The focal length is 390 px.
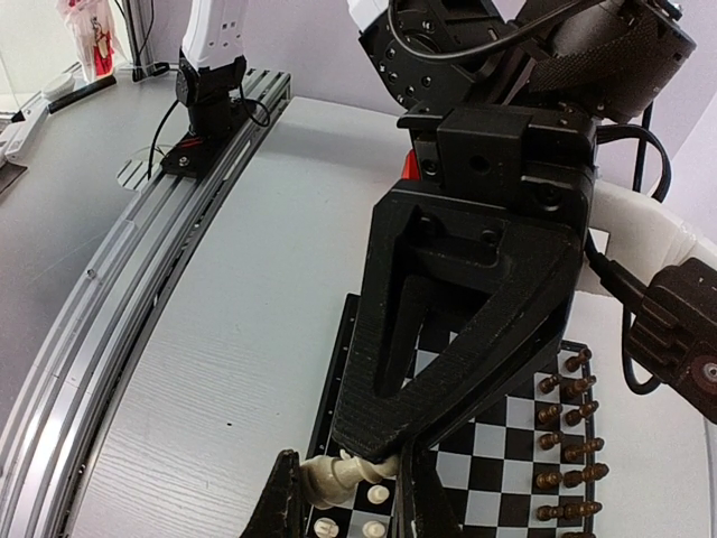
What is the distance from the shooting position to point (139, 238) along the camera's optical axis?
407mm

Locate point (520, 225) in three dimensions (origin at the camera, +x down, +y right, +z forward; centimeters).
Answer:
(-1.2, 4.8, 10.0)

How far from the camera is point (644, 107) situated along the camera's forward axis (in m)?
0.121

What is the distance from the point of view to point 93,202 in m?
0.438

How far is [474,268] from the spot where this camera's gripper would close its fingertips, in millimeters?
66

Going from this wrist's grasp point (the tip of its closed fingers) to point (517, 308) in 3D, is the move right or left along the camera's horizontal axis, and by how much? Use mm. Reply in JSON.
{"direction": "right", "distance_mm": 43}

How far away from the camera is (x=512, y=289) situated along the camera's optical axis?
0.307ft

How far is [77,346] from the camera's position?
32.0 cm

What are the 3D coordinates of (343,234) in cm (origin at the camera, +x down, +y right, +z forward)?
(-4.1, -0.8, 45.7)

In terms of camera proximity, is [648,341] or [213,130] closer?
[648,341]

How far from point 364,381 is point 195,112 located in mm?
496

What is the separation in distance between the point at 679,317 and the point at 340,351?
298mm

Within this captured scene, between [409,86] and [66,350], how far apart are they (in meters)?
0.390

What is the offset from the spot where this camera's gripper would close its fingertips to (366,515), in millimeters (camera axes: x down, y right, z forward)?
(145, 14, 174)

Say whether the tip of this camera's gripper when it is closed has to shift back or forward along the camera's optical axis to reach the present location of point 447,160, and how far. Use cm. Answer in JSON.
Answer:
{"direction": "forward", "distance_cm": 1.9}

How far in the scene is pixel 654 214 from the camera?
0.095m

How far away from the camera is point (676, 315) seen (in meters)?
0.081

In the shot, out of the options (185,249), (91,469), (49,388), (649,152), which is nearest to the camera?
(91,469)

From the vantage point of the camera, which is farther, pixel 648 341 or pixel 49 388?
pixel 49 388

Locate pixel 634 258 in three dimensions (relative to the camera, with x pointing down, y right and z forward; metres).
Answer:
(-0.004, 0.095, 0.105)

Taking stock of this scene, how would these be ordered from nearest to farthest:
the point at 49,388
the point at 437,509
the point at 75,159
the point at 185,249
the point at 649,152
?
the point at 437,509 → the point at 49,388 → the point at 185,249 → the point at 75,159 → the point at 649,152

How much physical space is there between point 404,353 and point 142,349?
0.321 meters

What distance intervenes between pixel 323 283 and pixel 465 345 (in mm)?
326

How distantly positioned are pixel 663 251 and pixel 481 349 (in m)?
0.073

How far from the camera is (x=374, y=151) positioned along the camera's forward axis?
0.562 m

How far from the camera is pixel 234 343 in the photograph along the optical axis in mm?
361
